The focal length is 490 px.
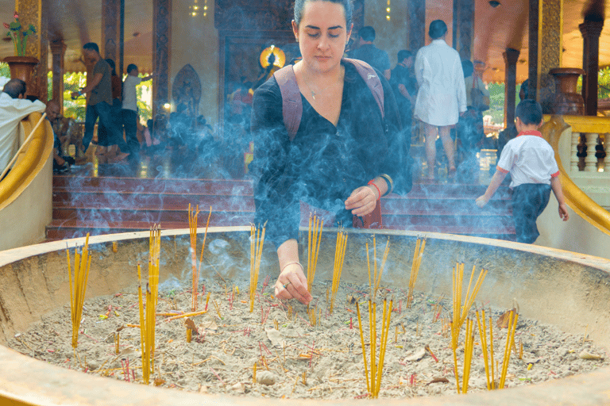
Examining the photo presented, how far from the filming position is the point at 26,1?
5.24 meters

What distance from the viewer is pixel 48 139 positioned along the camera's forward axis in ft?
14.4

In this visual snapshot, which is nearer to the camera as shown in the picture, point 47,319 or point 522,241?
point 47,319

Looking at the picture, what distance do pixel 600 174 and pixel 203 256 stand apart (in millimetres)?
3835

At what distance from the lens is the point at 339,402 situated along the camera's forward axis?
57cm

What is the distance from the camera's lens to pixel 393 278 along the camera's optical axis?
6.14ft

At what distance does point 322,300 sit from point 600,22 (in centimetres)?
1027

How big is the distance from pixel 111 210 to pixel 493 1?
26.0ft

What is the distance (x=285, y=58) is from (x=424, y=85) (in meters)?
4.53

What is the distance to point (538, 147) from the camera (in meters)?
3.12

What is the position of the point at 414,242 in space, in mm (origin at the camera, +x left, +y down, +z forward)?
(-407, 146, 1826)

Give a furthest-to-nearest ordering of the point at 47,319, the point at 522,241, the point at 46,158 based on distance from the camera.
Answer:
the point at 46,158 → the point at 522,241 → the point at 47,319

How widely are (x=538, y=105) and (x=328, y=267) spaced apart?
210 centimetres

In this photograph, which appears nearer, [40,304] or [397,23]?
[40,304]

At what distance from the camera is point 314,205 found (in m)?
1.93

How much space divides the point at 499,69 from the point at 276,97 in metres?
16.1

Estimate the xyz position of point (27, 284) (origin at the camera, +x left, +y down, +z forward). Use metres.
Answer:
(0.74, 0.22, 1.30)

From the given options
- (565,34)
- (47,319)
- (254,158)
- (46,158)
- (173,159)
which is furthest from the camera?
(565,34)

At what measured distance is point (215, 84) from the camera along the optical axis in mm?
9094

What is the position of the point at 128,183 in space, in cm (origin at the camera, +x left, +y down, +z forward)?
(183, -20, 508)

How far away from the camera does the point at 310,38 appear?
5.08ft

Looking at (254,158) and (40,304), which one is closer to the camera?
(40,304)

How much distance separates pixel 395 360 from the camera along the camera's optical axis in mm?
1180
